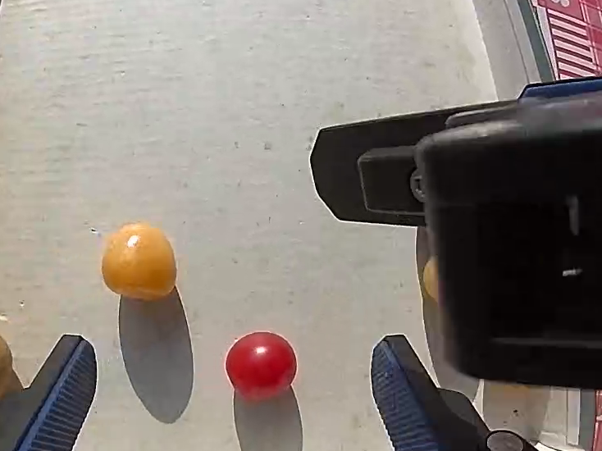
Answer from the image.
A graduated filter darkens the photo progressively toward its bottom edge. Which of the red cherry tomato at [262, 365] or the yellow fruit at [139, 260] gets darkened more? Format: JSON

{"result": "the red cherry tomato"}

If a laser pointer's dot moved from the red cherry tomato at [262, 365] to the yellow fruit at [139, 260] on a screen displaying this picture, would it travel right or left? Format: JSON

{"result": "left"}

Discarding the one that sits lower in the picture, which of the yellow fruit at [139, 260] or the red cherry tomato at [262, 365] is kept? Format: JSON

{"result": "the yellow fruit"}

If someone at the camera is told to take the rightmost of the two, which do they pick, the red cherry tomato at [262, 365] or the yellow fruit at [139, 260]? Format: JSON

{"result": "the red cherry tomato"}

